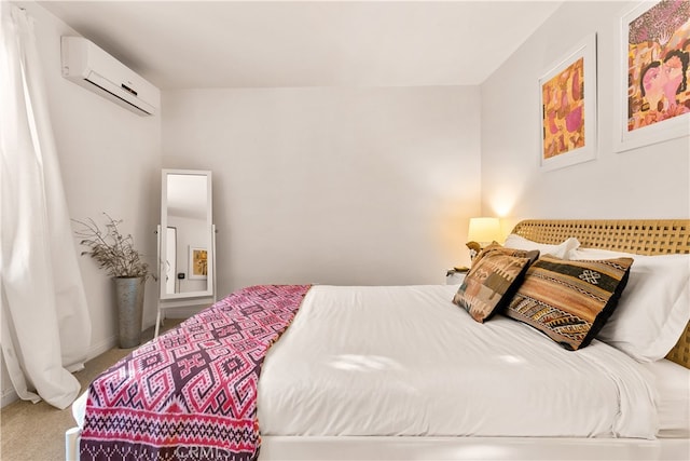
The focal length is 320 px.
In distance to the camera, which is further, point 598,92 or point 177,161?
point 177,161

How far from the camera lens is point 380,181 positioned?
140 inches

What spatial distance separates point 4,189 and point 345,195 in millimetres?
2626

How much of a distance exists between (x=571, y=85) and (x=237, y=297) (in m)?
2.58

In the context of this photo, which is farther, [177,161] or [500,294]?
[177,161]

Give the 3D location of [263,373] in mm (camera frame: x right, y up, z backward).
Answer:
(-279, -488, -1102)

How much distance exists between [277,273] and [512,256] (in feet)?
8.25

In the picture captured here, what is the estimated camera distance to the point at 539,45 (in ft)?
8.09

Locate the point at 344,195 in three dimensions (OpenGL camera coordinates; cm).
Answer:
(-1, 38, -358)

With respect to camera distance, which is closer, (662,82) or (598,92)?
(662,82)

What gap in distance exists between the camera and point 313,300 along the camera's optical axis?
6.88 ft

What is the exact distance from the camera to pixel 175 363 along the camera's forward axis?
113 centimetres

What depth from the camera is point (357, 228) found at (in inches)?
141

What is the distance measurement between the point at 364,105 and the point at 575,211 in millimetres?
2298

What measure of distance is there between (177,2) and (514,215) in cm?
306

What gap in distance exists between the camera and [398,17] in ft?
7.75

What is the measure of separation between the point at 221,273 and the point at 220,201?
81 centimetres

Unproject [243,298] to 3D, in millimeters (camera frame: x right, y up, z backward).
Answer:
(-666, -444, -2102)

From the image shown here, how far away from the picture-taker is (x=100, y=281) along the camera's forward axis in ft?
9.10

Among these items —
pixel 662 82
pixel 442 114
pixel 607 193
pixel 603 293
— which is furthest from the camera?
pixel 442 114

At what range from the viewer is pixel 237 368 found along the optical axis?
3.62ft

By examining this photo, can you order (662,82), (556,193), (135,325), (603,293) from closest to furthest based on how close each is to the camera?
1. (603,293)
2. (662,82)
3. (556,193)
4. (135,325)

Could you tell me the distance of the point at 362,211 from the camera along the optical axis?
3.57 m
